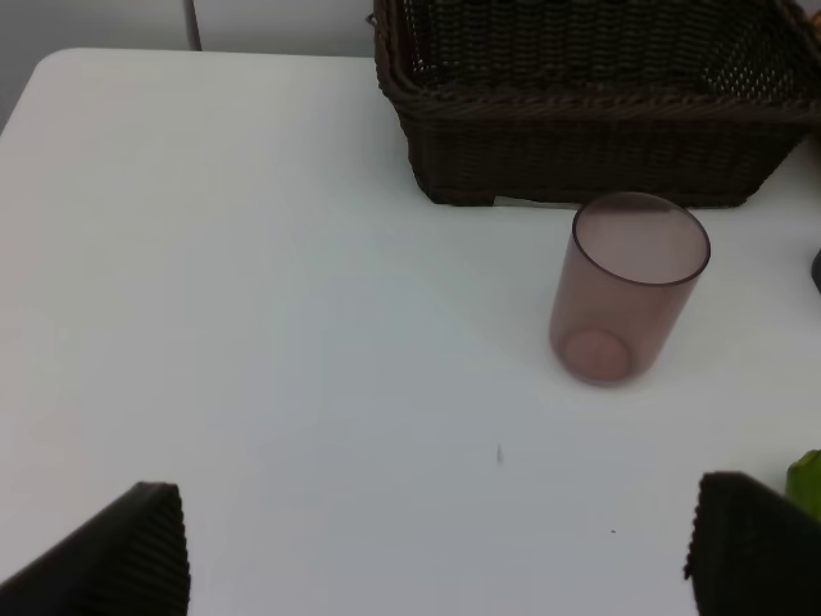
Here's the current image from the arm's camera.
Trimming the image from the bottom edge upward, which of the green fruit at (802, 494) or the mauve cup stays visible longer?
[1] the mauve cup [2] the green fruit

1

With y measured upward from the image's bottom edge, is the y of the green fruit at (802, 494) greater than the y of the mauve cup?
[1] yes [2] no

2

When the mauve cup is pulled away from the green fruit at (802, 494), which side of the mauve cup goes last, right or left?
[1] right [2] left

1

To move the mauve cup onto the spot of the green fruit at (802, 494) by the shortest path, which way does it go in the image, right or left?
[1] left [2] right

2

